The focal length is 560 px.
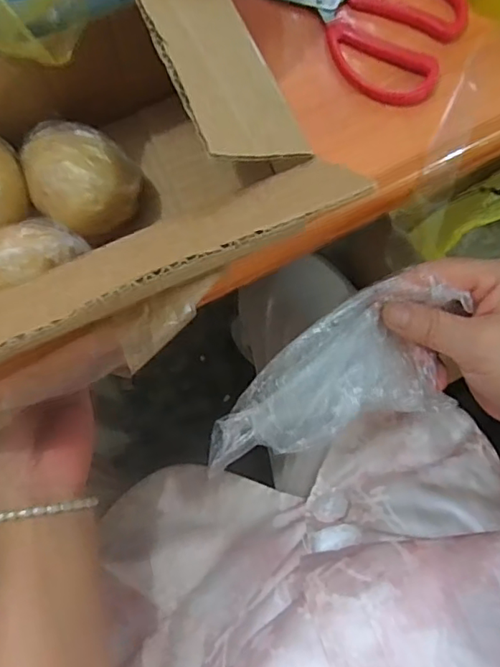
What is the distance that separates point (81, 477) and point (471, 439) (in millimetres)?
293

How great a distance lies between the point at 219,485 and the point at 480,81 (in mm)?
351

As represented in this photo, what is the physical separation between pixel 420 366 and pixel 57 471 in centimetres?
23.3

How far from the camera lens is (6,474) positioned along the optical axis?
0.343 m

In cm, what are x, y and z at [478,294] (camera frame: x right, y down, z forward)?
(11.9, -2.1, 29.4)

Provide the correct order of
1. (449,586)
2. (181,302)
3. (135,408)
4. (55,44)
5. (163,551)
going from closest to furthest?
1. (449,586)
2. (55,44)
3. (181,302)
4. (163,551)
5. (135,408)

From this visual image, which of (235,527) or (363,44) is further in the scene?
(235,527)

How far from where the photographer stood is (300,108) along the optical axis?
34.3 cm

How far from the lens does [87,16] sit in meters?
0.255

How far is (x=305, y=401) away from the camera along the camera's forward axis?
0.280 metres

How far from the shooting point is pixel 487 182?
538 millimetres

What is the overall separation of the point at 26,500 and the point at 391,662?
235 millimetres

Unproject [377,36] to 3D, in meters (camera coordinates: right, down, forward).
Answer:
(0.078, -0.181, 0.346)

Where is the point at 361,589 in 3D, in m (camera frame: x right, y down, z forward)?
(0.045, 0.103, 0.224)

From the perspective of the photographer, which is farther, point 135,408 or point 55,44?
point 135,408

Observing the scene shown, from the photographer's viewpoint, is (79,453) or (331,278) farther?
(331,278)

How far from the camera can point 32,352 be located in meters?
0.296

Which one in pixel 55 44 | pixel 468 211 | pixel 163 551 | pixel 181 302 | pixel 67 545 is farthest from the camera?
pixel 468 211

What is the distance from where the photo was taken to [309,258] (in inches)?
20.39

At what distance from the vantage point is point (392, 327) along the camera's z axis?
30.9 cm

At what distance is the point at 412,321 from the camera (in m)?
0.304

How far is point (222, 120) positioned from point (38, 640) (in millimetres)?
287

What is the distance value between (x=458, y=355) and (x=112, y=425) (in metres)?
0.747
